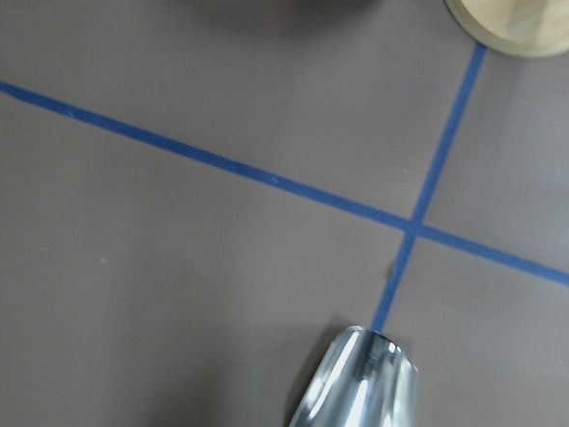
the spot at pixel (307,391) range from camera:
13.1 inches
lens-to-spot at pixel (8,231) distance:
13.7 inches
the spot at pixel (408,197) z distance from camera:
14.1 inches
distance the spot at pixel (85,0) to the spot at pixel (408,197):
11.8 inches
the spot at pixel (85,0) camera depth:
13.6 inches
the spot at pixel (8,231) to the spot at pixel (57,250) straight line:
1.6 inches
